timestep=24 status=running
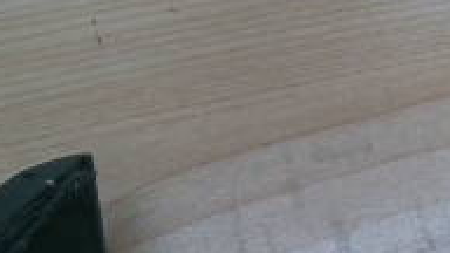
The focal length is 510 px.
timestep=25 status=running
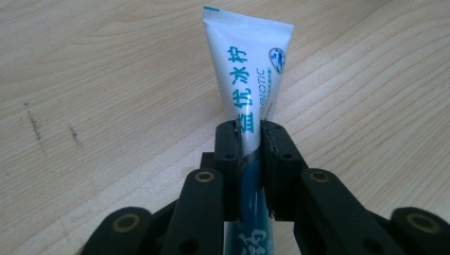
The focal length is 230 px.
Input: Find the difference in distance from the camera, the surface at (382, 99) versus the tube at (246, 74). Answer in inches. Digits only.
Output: 2.4
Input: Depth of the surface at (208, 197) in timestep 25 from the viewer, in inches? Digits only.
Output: 2.5
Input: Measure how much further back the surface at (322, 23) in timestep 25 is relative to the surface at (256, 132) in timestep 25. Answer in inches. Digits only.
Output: 2.9
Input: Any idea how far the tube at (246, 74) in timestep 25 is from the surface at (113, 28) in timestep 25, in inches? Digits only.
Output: 5.1
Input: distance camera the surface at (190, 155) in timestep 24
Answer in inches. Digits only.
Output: 4.3
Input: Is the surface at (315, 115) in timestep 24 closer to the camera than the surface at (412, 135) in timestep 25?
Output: Yes.
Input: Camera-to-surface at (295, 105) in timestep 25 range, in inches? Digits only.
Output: 6.2
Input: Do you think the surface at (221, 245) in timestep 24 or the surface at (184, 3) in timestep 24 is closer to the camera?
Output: surface at (221, 245) in timestep 24
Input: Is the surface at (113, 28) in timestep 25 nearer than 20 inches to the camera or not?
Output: Yes.
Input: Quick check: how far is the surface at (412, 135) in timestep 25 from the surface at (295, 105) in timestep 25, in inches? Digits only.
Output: 3.1
